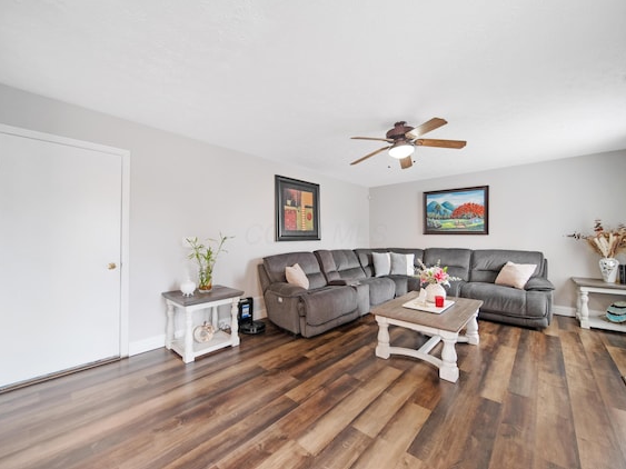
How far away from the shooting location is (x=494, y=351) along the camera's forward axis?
2687 mm

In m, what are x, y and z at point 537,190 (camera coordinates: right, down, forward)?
(3.60, -0.71, 4.10)

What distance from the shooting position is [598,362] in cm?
242

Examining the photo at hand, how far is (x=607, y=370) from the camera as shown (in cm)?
227

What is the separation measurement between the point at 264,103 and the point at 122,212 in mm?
1774

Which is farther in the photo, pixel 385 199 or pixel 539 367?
pixel 385 199

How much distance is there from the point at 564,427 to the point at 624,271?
122 inches

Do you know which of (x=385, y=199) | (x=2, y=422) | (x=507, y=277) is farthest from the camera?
(x=385, y=199)

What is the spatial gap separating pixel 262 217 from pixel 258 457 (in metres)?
2.93

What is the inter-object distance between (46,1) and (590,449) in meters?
3.78

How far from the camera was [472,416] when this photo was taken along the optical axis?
1.73 m

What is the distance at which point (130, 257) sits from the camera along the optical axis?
2.66 meters

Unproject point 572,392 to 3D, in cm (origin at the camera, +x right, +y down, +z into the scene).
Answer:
(198, 121, 197)

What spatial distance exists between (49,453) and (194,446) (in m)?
0.79

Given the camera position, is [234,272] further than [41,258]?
Yes

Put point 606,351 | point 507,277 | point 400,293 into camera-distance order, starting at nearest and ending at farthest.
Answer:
point 606,351 → point 507,277 → point 400,293

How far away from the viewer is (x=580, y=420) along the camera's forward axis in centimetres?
167

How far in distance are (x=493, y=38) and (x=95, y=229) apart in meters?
3.45

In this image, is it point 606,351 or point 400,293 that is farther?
point 400,293

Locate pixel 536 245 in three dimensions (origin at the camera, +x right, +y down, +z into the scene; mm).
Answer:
(3605, 166, 4133)

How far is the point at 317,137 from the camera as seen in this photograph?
3105 mm

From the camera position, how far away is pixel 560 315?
3.88m

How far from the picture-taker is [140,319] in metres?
2.73
